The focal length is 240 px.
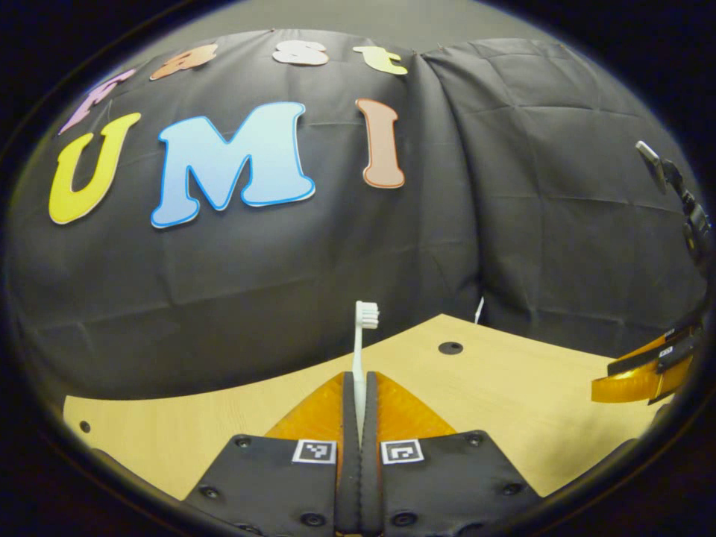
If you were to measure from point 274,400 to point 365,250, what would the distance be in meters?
0.46

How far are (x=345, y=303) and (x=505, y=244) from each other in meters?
0.59

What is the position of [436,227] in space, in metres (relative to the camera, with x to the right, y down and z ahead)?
(0.264, -0.159, 0.764)

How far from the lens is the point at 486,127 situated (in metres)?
0.66

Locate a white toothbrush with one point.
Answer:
(359,343)

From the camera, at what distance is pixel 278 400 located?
0.34 metres

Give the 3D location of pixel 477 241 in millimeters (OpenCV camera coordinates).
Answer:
(475, -126, 861)

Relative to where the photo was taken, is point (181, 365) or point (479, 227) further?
point (479, 227)

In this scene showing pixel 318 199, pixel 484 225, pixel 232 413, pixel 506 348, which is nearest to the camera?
pixel 232 413

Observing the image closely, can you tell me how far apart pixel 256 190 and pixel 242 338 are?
0.39 m

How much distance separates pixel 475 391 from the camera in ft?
1.00

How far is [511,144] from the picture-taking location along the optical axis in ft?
2.00

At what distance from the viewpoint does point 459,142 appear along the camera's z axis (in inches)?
29.41

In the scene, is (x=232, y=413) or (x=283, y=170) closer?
(x=232, y=413)

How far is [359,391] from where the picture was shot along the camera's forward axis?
0.11 meters

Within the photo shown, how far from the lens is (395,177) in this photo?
66.7cm

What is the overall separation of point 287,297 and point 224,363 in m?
0.25

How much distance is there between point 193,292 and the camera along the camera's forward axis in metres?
0.43
